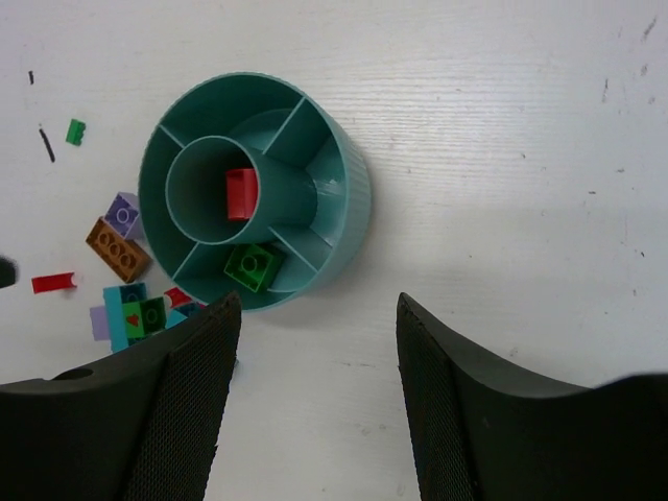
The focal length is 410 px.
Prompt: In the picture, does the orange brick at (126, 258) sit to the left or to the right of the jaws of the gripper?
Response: Left.

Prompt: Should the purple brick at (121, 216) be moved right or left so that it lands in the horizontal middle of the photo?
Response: Right.

